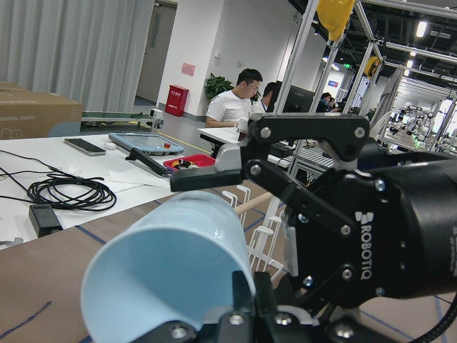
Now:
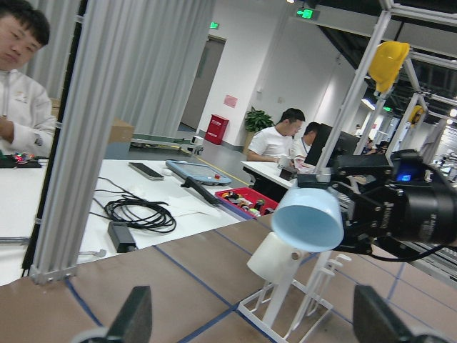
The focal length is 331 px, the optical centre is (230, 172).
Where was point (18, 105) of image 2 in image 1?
out of view
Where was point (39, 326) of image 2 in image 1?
out of view
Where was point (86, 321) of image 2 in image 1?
out of view
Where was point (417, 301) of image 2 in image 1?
hidden
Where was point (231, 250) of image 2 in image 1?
hidden
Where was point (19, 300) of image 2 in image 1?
out of view
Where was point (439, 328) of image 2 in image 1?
hidden
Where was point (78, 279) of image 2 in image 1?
out of view
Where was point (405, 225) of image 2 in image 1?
on the gripper
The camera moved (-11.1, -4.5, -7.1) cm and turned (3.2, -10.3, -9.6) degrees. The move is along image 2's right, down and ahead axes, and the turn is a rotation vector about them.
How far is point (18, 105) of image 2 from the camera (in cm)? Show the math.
Match in image 1: out of view, so can't triangulate
Estimated depth ≈ 111.5 cm
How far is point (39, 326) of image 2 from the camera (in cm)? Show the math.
Match in image 1: out of view, so can't triangulate
Estimated depth ≈ 43.1 cm
